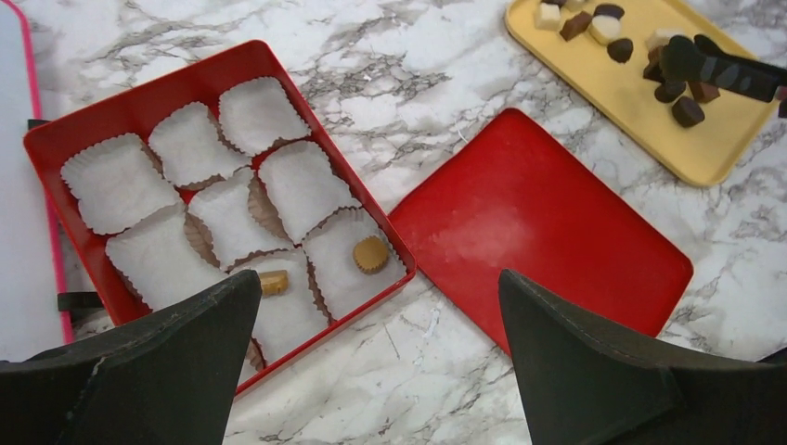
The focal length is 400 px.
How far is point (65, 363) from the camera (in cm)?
6.4
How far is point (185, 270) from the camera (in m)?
0.33
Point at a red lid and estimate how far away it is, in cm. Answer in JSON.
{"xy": [515, 210], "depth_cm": 39.3}
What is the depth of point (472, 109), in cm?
42.7
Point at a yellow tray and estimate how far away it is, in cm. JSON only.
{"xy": [701, 150], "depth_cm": 44.7}
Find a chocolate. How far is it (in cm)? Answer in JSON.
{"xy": [687, 111], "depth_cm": 44.2}
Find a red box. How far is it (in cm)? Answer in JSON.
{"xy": [126, 113], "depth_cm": 33.0}
